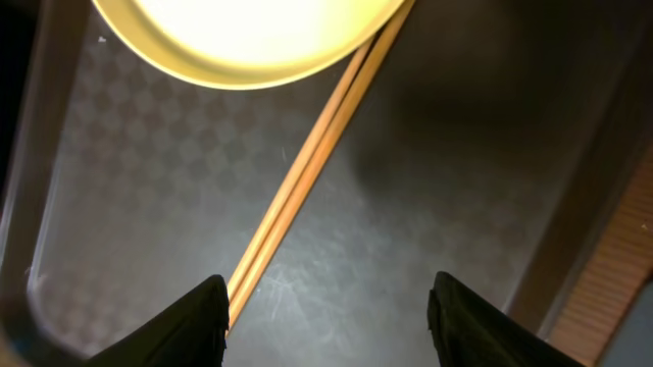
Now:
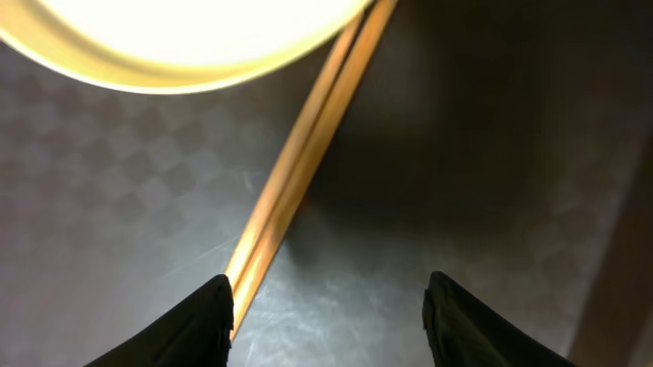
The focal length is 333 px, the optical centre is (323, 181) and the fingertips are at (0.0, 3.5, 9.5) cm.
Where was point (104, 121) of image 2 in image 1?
[185, 107]
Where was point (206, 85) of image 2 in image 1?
[259, 84]
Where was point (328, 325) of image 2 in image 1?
[334, 263]
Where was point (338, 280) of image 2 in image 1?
[344, 230]
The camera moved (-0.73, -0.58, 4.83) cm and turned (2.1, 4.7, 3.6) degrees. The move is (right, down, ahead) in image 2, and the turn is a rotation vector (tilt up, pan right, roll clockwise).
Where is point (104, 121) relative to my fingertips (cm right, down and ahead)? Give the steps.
Same point in image 1: (185, 107)
Lens distortion: small
Corrected for the turn = (185, 107) rotated by (-2.1, -4.7, -3.6) degrees = (149, 127)
Disparity in x = 149 − 104 = 45 px
Pixels from centre = 149 − 323 = -174 px
Depth = (focal length × move right − pixels from centre × move ahead) / disparity = (333 × (-0.73) − (-174) × 4.83) / 45 = (-243.09 − (-840.42)) / 45 = 597.33 / 45 = 13.3 cm
Right of the camera ≈ -8.9 cm
Down from the camera ≈ -2.4 cm
Offset = (right, down, depth) − fingertips = (-8.9, -2.4, 13.3) − (0.0, 3.5, 9.5) = (-8.9, -5.9, 3.8) cm
Would closing now pinch that exact spot? no
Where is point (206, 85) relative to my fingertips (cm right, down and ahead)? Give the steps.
Same point in image 1: (259, 84)
Lens distortion: small
Corrected for the turn = (259, 84) rotated by (-2.1, -4.7, -3.6) degrees = (225, 100)
Disparity in x = 225 − 206 = 19 px
Pixels from centre = 225 − 323 = -98 px
Depth = (focal length × move right − pixels from centre × move ahead) / disparity = (333 × (-0.73) − (-98) × 4.83) / 19 = (-243.09 − (-473.34)) / 19 = 230.25 / 19 = 12.1 cm
Right of the camera = (x − centre x) × depth / focal length = (206 − 323) × 12.1 / 333 = -4.3 cm
Down from the camera = (y − centre y) × depth / focal length = (85 − 181) × 12.1 / 333 = -3.5 cm
Offset = (right, down, depth) − fingertips = (-4.3, -3.5, 12.1) − (0.0, 3.5, 9.5) = (-4.3, -7.0, 2.6) cm
Would closing now pinch that exact spot? no
